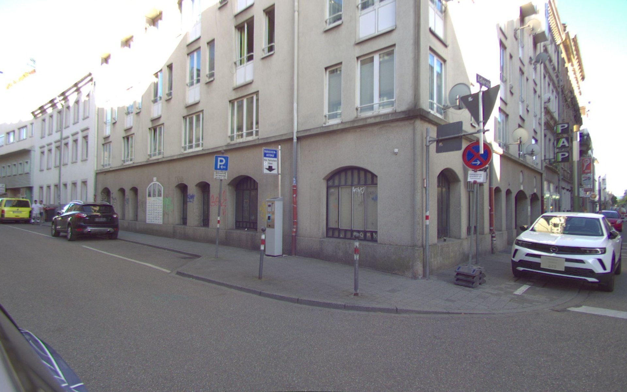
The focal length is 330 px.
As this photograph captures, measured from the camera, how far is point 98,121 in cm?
2139

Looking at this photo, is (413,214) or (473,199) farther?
(473,199)

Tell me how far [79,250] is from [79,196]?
48.1 ft

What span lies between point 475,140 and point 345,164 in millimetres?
3047

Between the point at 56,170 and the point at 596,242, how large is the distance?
33488mm

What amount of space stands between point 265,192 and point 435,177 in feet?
17.1

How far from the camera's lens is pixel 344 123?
8.38 m

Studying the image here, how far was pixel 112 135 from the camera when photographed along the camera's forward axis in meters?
19.6

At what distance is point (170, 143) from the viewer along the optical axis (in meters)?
14.7

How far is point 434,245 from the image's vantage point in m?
7.59

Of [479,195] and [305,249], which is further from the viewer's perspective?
[479,195]

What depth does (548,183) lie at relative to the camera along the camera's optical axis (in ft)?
67.3

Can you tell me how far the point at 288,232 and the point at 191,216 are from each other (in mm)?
5617

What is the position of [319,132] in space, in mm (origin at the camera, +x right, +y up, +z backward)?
(286, 1658, -8931)

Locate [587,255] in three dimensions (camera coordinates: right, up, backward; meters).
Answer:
(5.35, -1.13, -6.25)

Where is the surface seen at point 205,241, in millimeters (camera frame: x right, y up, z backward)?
(-3998, -1746, -12608)

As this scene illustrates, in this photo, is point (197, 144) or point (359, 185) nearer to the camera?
point (359, 185)

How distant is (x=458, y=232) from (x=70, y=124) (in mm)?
28336

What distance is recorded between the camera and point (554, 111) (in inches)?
814

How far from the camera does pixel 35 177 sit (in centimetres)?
3093

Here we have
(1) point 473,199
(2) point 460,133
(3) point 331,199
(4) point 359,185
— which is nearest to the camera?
(2) point 460,133

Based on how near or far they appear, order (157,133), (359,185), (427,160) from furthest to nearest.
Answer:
(157,133), (359,185), (427,160)

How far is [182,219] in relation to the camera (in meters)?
14.7
